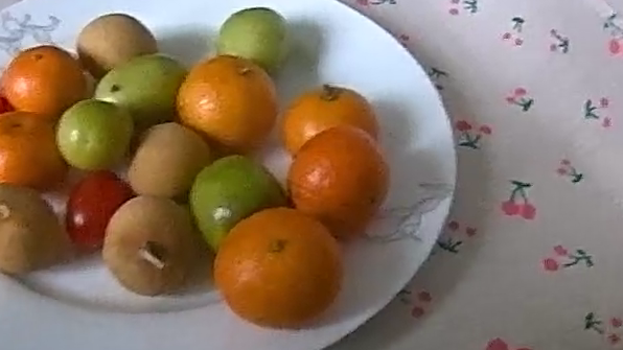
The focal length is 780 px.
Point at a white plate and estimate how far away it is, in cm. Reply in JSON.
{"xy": [64, 325], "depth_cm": 22.2}
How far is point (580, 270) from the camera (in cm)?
23.4
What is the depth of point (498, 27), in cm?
31.0
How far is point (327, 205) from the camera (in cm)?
22.3
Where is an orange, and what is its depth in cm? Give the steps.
Position in the image: (279, 269)
Edge pixels: (213, 267), (343, 267)
Apparent size = 343 − 213 = 130 px
Actual size ≈ 3.5 cm
Depth = focal length × actual size ÷ apparent size = 780 × 3.5 ÷ 130 = 21.0 cm
